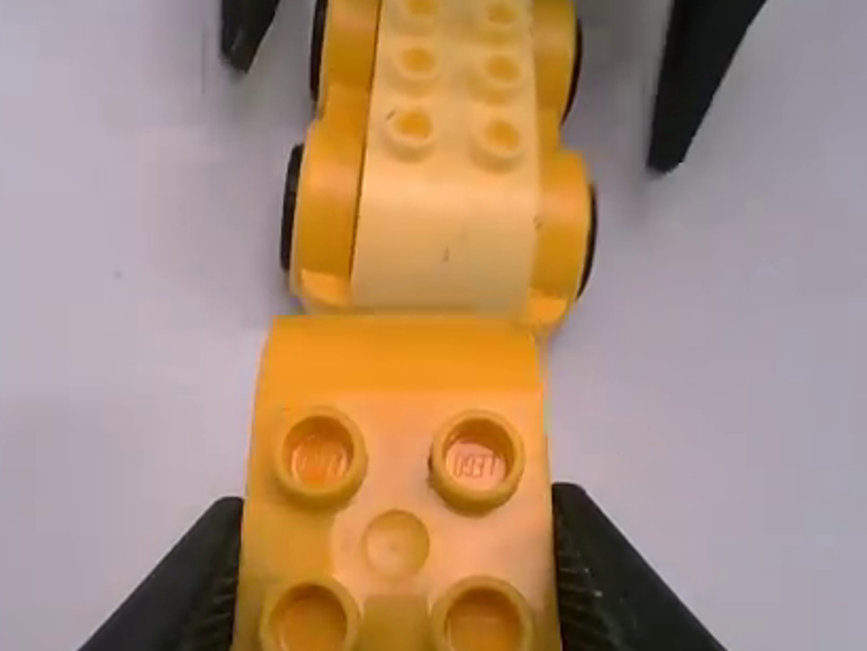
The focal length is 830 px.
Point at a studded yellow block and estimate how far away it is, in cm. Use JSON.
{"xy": [396, 611], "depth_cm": 7.9}
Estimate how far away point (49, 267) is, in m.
0.172
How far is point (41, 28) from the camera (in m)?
0.207
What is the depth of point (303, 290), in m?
0.155
